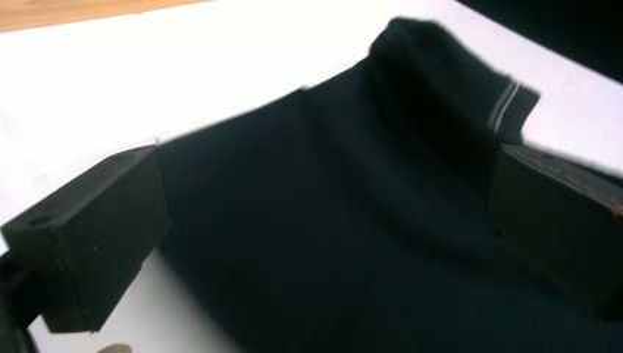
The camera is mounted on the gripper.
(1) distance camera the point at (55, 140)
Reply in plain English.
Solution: Estimated at 7.2 inches.
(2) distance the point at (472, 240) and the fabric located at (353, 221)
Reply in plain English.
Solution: The distance is about 2.8 inches.
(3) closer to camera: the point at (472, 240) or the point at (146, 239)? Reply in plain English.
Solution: The point at (146, 239) is the nearer one.
